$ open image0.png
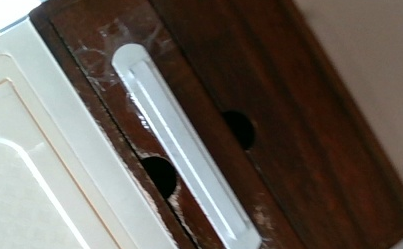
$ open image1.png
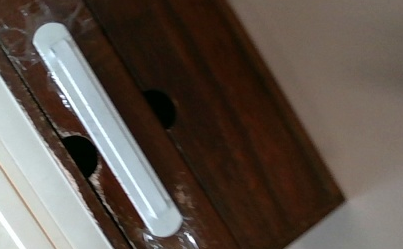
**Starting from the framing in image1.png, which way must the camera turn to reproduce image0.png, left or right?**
left

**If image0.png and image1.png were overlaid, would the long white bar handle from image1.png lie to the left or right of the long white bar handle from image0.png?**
left

